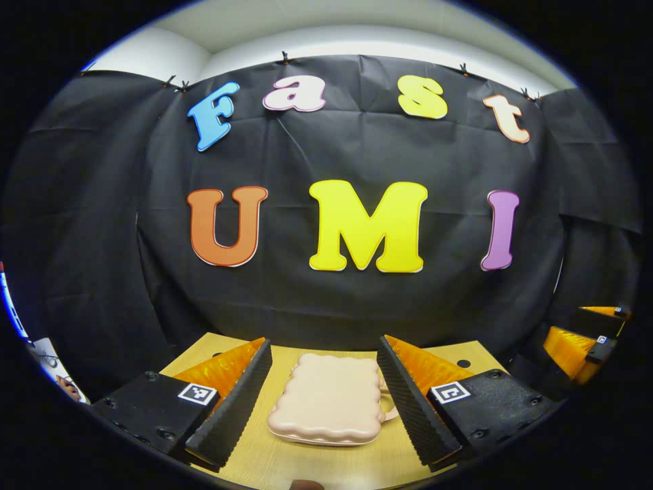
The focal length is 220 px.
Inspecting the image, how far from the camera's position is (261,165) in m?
0.591

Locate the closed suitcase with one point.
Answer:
[327,400]

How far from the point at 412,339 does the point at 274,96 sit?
1.037 m

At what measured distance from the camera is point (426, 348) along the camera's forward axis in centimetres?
61.2

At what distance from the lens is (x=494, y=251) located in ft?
1.718

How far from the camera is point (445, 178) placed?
52.9cm

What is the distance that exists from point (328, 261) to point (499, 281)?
57.7 cm

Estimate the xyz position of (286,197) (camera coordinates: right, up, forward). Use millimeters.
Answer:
(-115, 152, 591)

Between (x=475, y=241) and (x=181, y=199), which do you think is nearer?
(x=475, y=241)

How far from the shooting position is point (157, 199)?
0.598 m

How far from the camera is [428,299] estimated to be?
0.575m

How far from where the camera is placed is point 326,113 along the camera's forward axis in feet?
1.799

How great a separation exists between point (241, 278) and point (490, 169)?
88.7cm

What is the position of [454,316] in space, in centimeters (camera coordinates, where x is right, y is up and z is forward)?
(41.6, -26.5, 57.9)

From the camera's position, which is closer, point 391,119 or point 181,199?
point 391,119

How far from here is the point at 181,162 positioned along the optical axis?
23.95 inches

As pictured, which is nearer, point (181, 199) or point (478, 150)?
point (478, 150)

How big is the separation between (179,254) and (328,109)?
2.410 ft
